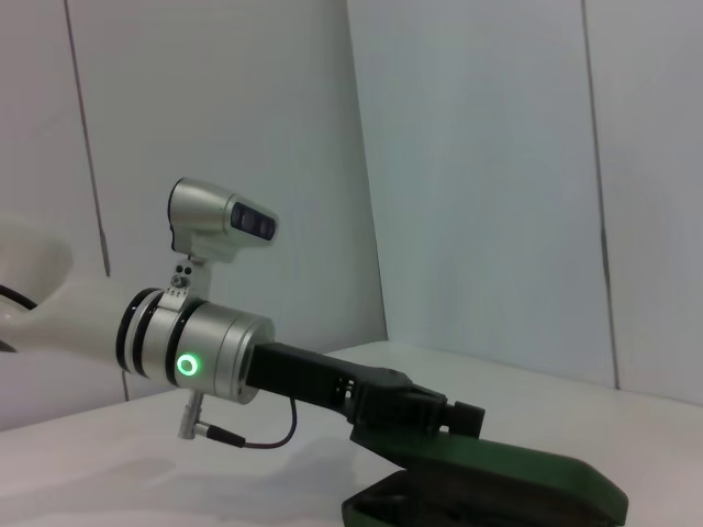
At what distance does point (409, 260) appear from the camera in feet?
2.828

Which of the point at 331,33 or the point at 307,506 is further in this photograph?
the point at 331,33

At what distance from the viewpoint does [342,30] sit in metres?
0.905

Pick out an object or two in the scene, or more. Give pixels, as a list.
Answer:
- green case (516,483)

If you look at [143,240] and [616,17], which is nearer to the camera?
[616,17]

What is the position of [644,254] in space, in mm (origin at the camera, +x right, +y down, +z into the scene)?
(240, -10, 565)

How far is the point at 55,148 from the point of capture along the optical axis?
0.728 metres

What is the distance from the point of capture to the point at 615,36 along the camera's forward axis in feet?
1.821

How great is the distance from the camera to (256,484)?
1.685 ft

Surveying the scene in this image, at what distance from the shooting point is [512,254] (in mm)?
697

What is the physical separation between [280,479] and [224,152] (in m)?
0.450

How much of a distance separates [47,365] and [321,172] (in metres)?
0.411

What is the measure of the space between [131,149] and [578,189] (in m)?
0.493

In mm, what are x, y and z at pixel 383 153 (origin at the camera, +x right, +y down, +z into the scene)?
(33, -148, 875)

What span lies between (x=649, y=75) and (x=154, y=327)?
16.63 inches

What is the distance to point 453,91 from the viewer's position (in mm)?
738

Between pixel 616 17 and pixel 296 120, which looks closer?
pixel 616 17

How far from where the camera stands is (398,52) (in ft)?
2.669
